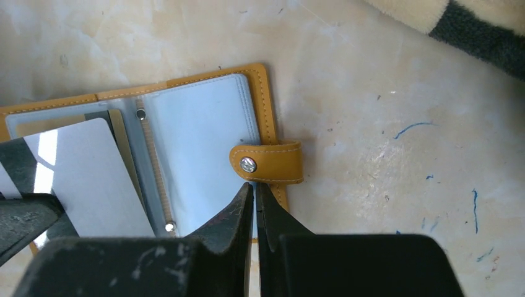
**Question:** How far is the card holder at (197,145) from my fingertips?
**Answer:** Around 1.6 inches

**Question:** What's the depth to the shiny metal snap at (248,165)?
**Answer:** Around 5.5 inches

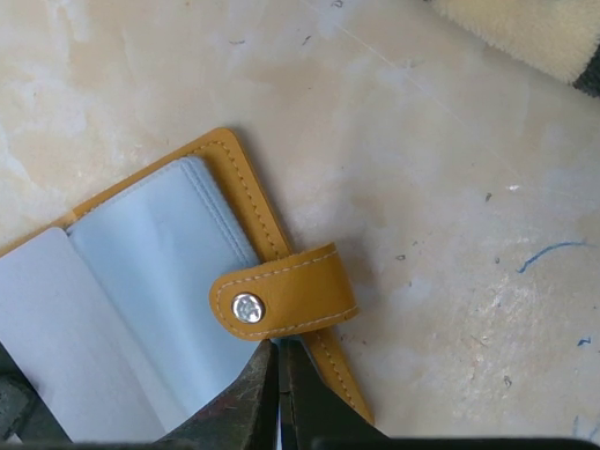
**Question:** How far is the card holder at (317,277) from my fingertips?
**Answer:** Around 1.1 inches

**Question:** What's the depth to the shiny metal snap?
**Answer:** Around 5.4 inches

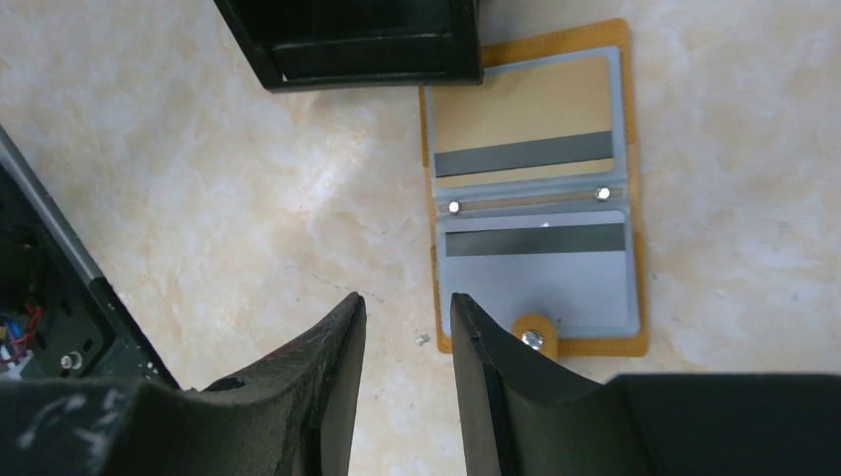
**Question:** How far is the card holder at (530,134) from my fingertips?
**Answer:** Around 4.3 inches

